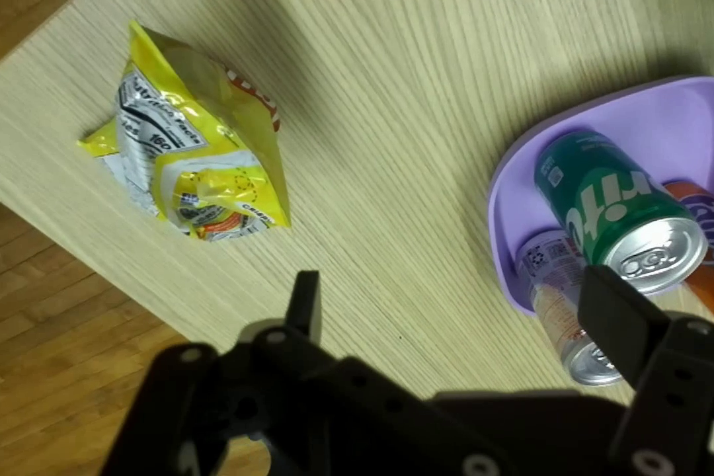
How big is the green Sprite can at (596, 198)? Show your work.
Real size ≈ 11.3 cm
Edges: (544, 150), (684, 278)
Apparent size = √((684 − 544)² + (278 − 150)²) = 190 px
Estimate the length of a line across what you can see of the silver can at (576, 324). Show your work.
Real size ≈ 11.5 cm
Edges: (537, 235), (602, 384)
Apparent size = √((602 − 537)² + (384 − 235)²) = 163 px
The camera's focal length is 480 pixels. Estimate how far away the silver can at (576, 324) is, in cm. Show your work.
Depth = focal length × real size ÷ apparent size = 480 × 11.5 ÷ 163 = 33.9 cm
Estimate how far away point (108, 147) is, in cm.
29.9
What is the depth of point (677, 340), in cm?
11.2
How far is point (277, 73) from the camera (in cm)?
29.1
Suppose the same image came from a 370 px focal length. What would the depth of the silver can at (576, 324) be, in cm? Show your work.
Depth = focal length × real size ÷ apparent size = 370 × 11.5 ÷ 163 = 26.1 cm
